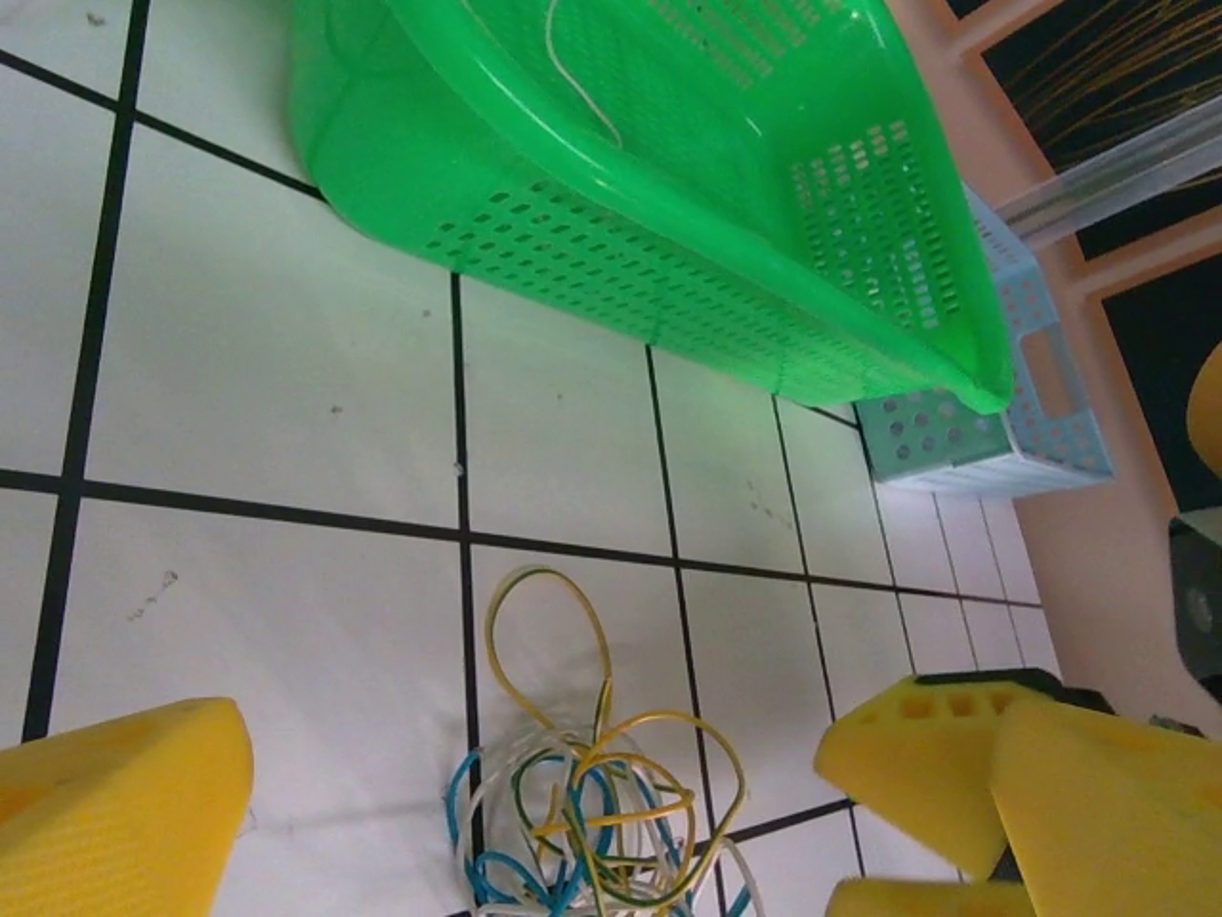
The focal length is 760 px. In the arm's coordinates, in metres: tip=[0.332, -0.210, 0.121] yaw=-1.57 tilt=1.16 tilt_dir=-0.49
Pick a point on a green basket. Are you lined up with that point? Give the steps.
Green basket: pixel (745, 201)
Going straight down, the gripper lands at: (238, 786)
Error right in the image ≈ 0.208 m
Error up in the image ≈ 0.321 m
Image right, in the arm's axes = (cos(yaw), sin(yaw)) = (cos(-1.57), sin(-1.57)) = (0.001, -1.000)
Image up, in the arm's axes = (-sin(yaw), cos(yaw)) = (1.000, 0.001)
Move = error right × image right + error up × image up = 0.208 × (0.001, -1.000) + 0.321 × (1.000, 0.001) = (0.321, -0.208) m
Target = tip + move = (0.332, -0.210) + (0.321, -0.208) = (0.653, -0.418) m
Distance to move = √(0.321² + (-0.208)²) = 0.382 m
Lined up (within 0.02 m)? 0.382 ≥ 0.02, so no
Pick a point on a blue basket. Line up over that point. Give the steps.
Blue basket: pixel (927, 444)
Going straight down, the gripper lands at: (238, 786)
Error right in the image ≈ 0.327 m
Error up in the image ≈ 0.198 m
Image right, in the arm's axes = (cos(yaw), sin(yaw)) = (cos(-1.57), sin(-1.57)) = (0.001, -1.000)
Image up, in the arm's axes = (-sin(yaw), cos(yaw)) = (1.000, 0.001)
Move = error right × image right + error up × image up = 0.327 × (0.001, -1.000) + 0.198 × (1.000, 0.001) = (0.198, -0.327) m
Target = tip + move = (0.332, -0.210) + (0.198, -0.327) = (0.530, -0.537) m
Distance to move = √(0.198² + (-0.327)²) = 0.382 m
Lined up already (within 0.02 m)? 0.382 ≥ 0.02, so no
